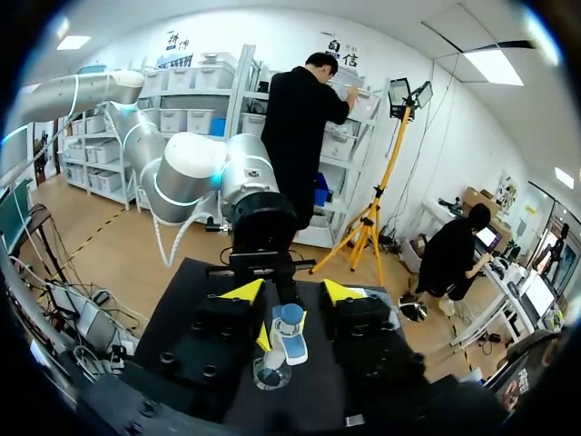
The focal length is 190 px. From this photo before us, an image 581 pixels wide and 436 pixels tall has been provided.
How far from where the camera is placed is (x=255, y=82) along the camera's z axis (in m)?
1.513

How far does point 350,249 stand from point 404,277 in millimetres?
744

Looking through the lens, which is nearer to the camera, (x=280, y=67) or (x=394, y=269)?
(x=280, y=67)

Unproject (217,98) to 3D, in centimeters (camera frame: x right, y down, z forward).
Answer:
(-81.6, -121.5, 165.9)

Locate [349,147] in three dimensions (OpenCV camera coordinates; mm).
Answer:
(458, -537, 1468)

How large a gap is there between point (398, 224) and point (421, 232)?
36.4 centimetres

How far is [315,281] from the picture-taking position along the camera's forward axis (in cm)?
162.1

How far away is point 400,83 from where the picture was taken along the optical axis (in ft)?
3.911

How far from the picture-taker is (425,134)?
1823 millimetres

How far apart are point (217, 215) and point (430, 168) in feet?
8.777

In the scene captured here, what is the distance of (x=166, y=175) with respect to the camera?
0.822 ft

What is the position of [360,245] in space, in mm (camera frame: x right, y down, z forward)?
(648, 319, 1771)

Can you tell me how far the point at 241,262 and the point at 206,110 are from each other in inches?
64.75

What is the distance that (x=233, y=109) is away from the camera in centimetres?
133.3

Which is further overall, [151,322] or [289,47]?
[289,47]

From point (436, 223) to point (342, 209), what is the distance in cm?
150.4

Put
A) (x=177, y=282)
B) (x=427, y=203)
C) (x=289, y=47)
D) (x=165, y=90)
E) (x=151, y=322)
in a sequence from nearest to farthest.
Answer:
(x=151, y=322) < (x=177, y=282) < (x=165, y=90) < (x=289, y=47) < (x=427, y=203)

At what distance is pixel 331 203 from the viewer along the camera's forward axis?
5.839ft

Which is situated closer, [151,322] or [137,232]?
[151,322]

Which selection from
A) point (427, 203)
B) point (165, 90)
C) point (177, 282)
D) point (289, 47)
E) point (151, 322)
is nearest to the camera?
point (151, 322)

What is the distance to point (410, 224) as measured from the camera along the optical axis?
234.8cm

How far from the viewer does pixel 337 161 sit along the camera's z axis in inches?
59.81

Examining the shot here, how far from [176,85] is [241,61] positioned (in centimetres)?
68.5
